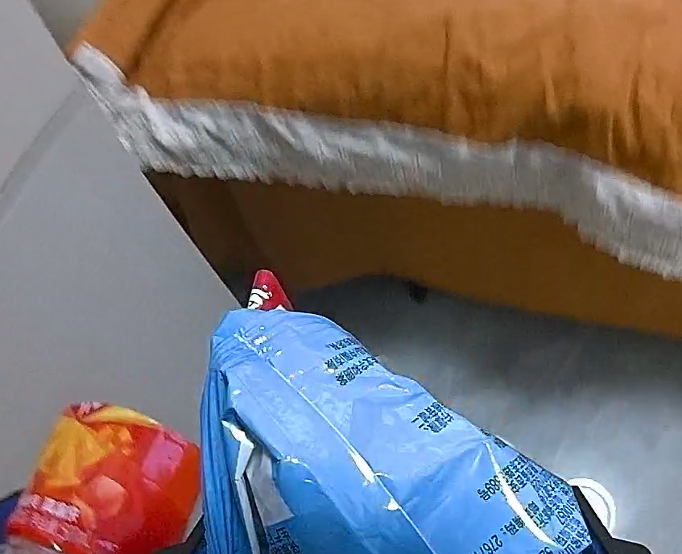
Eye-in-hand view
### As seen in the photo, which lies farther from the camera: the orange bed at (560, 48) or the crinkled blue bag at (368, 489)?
The orange bed is deeper.

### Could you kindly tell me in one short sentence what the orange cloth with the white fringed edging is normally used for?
It is normally used to cover and decorate furniture.

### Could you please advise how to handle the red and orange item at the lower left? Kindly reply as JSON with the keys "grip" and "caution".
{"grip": "gentle pinch near an edge", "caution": "avoid squeezing hard, as the packaging could tear or its contents could be crushed"}

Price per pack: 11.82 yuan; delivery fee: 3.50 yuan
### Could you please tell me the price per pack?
11.82 yuan per pack.

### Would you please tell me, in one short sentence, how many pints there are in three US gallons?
There are 24 US pints in three US gallons.

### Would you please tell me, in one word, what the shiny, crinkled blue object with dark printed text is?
Bag

